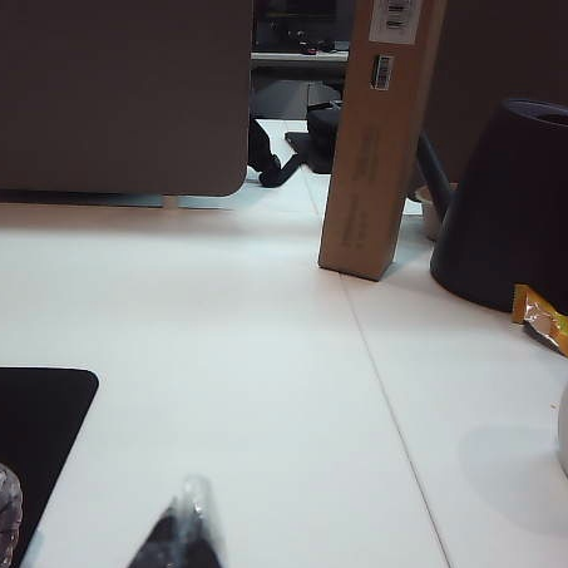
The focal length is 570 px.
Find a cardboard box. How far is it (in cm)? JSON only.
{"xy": [379, 139], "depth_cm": 52.5}
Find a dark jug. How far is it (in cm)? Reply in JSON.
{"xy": [517, 202], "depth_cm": 49.0}
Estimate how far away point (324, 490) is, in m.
0.32
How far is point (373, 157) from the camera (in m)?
0.53
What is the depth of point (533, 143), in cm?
47.1
